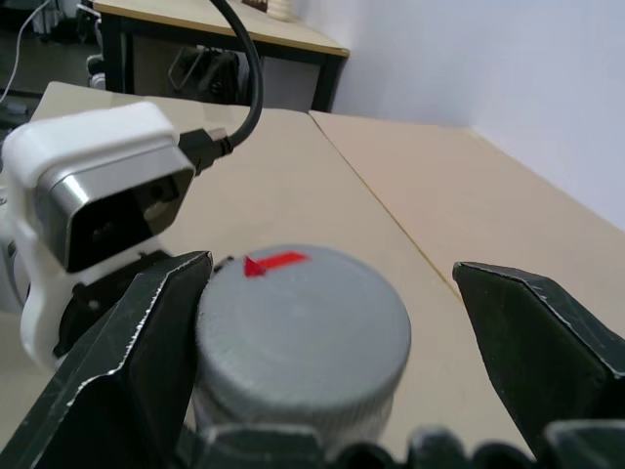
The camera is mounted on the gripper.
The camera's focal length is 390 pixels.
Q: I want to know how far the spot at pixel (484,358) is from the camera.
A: About 88 millimetres
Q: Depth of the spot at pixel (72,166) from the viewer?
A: About 102 millimetres
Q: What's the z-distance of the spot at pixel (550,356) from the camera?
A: About 67 millimetres
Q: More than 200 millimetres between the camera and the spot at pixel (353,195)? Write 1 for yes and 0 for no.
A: 1
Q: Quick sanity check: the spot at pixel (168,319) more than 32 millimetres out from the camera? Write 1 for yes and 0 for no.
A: 1
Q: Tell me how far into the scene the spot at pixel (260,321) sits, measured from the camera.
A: About 80 millimetres
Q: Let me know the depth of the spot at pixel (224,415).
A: About 68 millimetres
